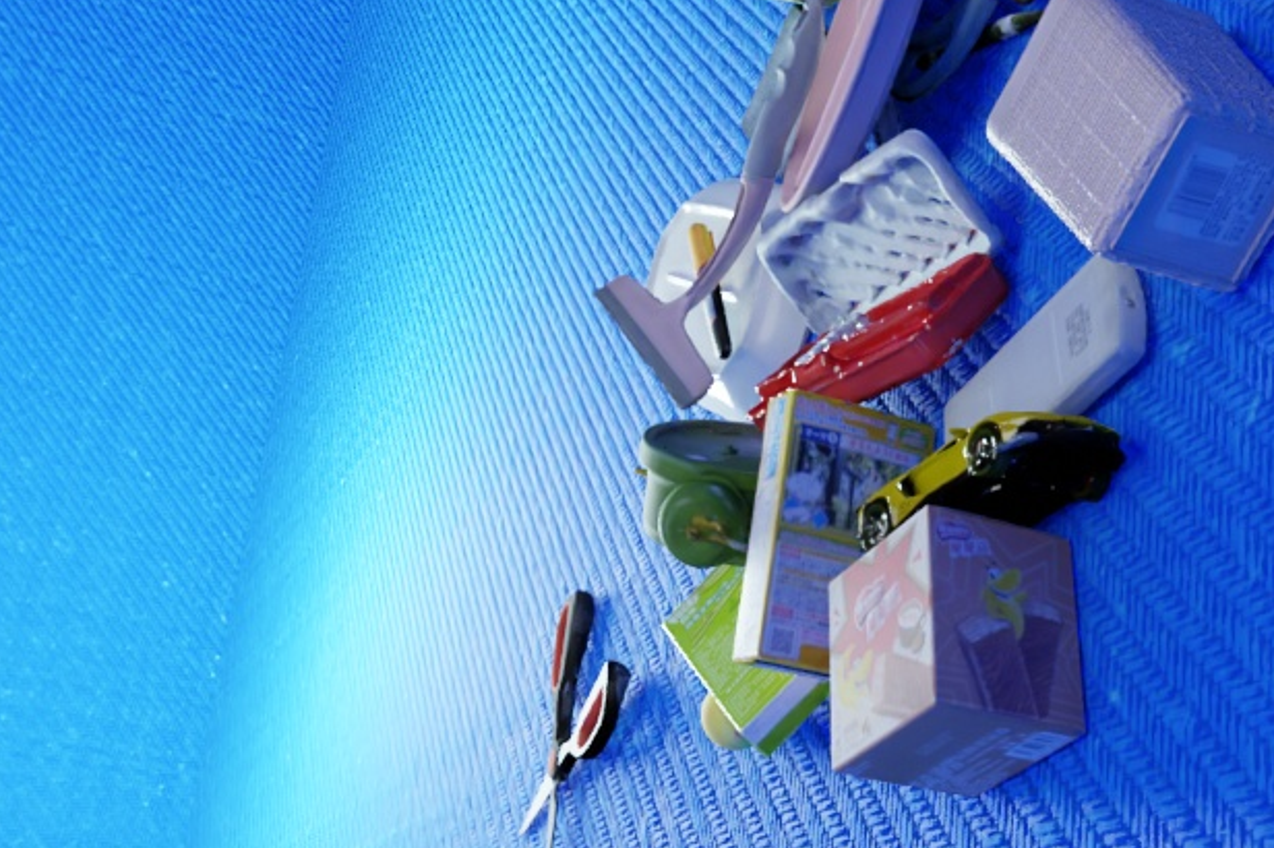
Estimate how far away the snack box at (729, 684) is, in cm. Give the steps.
Opposite edges: (683, 599), (790, 736)
Physical span ~ 9.6 cm
Span in pixels = sqrt((790 - 683)**2 + (736 - 599)**2) = 174 px
Focal length ~ 1900 px
Depth = focal length * physical span / span in pixels = 1900 * 9.6 / 174 = 104.8 cm
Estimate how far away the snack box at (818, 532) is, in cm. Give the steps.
Opposite edges: (855, 404), (789, 669)
Physical span ~ 13.9 cm
Span in pixels = sqrt((855 - 789)**2 + (669 - 404)**2) = 273 px
Depth = focal length * physical span / span in pixels = 1900 * 13.9 / 273 = 96.7 cm
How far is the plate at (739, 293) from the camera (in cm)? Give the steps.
Opposite edges: (725, 181), (727, 418)
Physical span ~ 16.1 cm
Span in pixels = sqrt((727 - 725)**2 + (418 - 181)**2) = 237 px
Depth = focal length * physical span / span in pixels = 1900 * 16.1 / 237 = 129.1 cm
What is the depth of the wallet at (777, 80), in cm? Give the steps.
Opposite edges: (812, 0), (750, 182)
Physical span ~ 13.1 cm
Span in pixels = sqrt((812 - 750)**2 + (182 - 0)**2) = 192 px
Depth = focal length * physical span / span in pixels = 1900 * 13.1 / 192 = 129.6 cm
